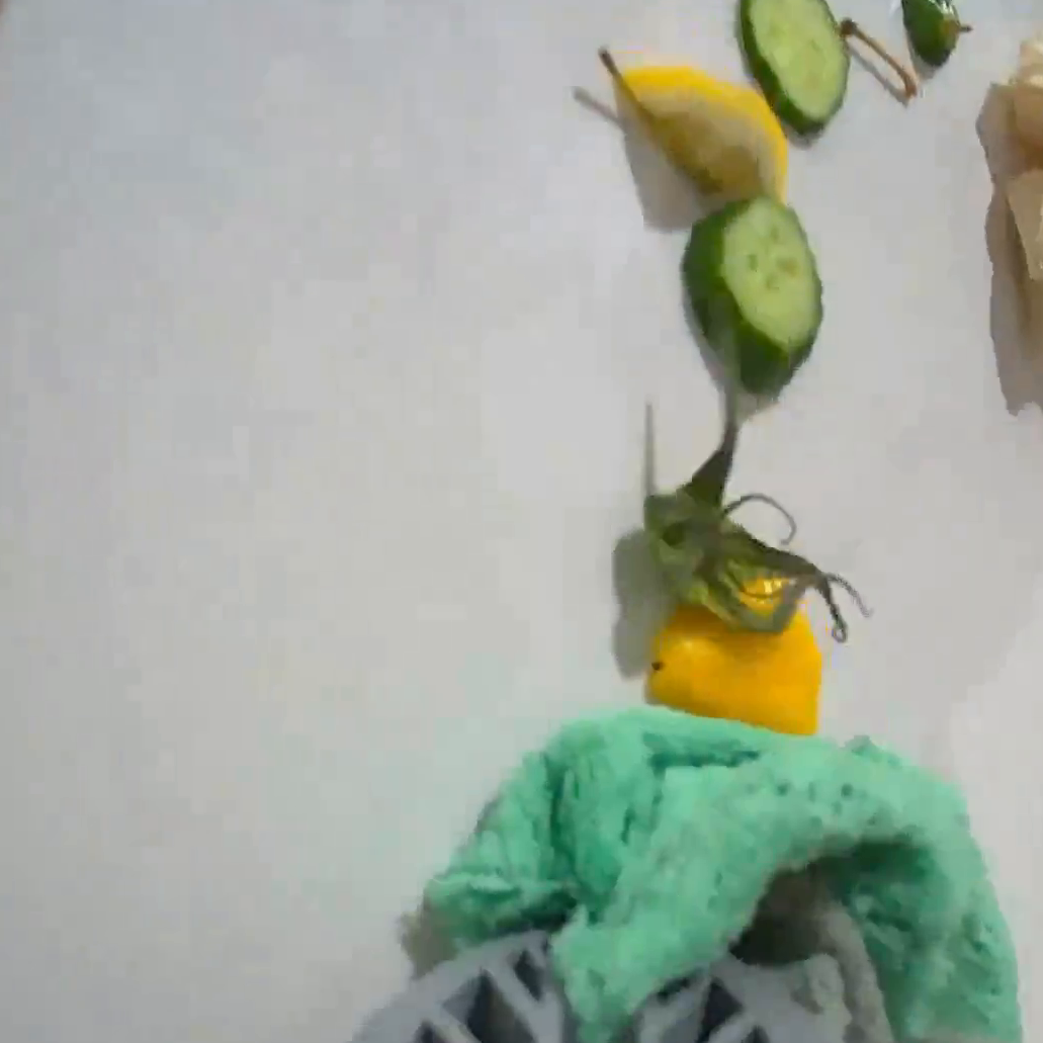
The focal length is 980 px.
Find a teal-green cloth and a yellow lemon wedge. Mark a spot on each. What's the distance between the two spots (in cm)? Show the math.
Teal-green cloth: at (696, 846), depth ≈ 9.7 cm
Yellow lemon wedge: at (705, 121), depth ≈ 13.8 cm
Gap in the image plane ≈ 9.7 cm
Depth gap = 13.8 - 9.7 = 4.1 cm
Distance = sqrt(gap in the image plane^2 + depth gap^2) = sqrt(9.7^2 + 4.1^2) = 10.5 cm
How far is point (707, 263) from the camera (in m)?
0.142
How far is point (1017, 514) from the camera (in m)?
0.226
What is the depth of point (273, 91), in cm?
9.8
